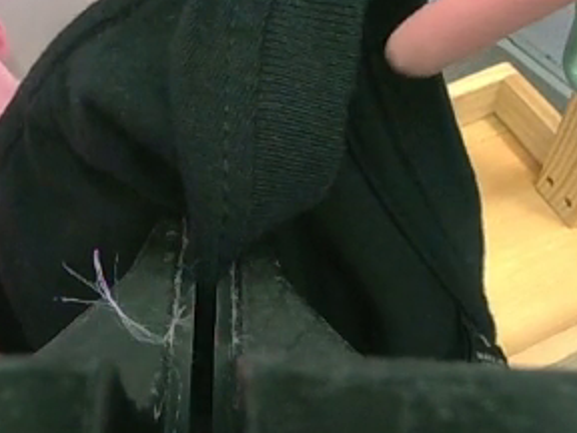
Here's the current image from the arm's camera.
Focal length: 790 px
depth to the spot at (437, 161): 13cm
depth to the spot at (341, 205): 13cm
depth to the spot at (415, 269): 14cm
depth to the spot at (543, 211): 65cm
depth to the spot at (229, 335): 9cm
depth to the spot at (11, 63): 55cm
